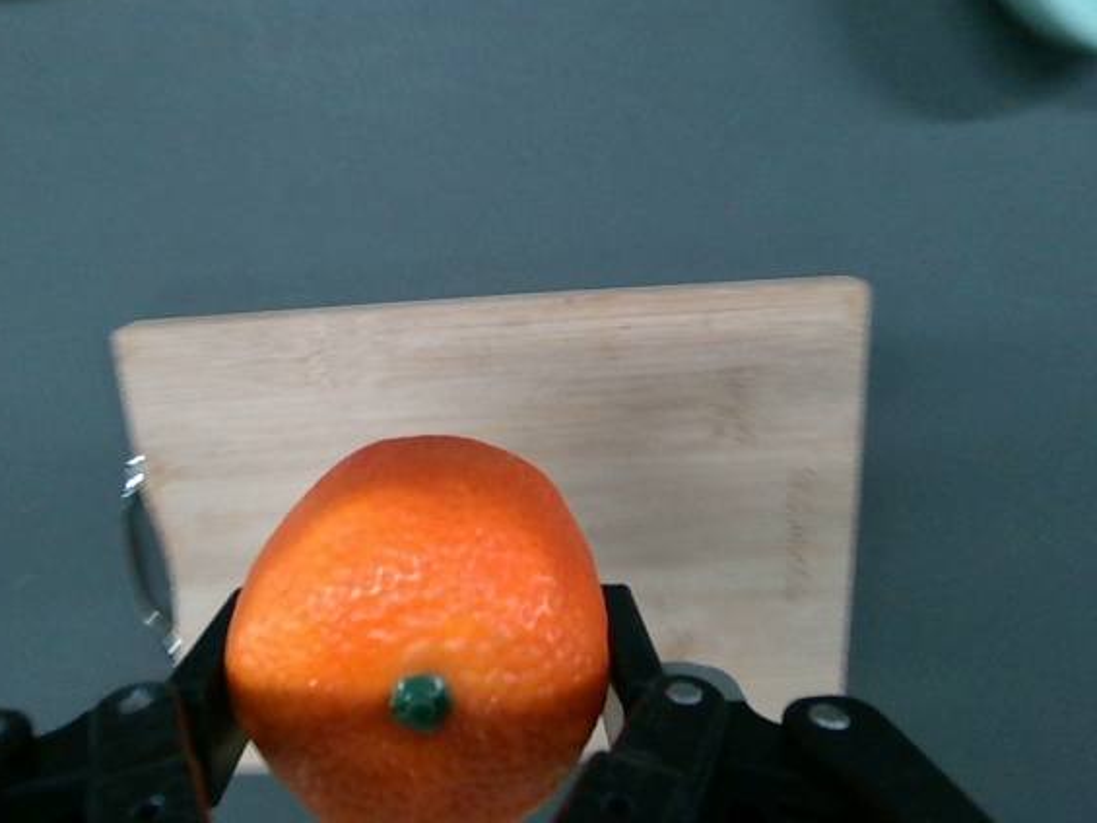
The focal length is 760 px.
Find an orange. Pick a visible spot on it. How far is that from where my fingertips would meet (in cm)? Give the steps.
Where the fingertips would meet: pixel (434, 649), depth ≈ 16.4 cm
Orange: pixel (418, 649), depth ≈ 11.7 cm
Forward = object depth − fingertip depth = 11.7 − 16.4 = -4.7 cm
Right of the fingertips ≈ 0.0 cm
Down from the fingertips ≈ -1.8 cm
Distance = √(forward² + right² + down²) = √((-4.7)² + 0.0² + (-1.8)²) = 5.0 cm
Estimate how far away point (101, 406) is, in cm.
35.6
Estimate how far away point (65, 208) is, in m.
0.333
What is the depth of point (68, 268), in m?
0.339
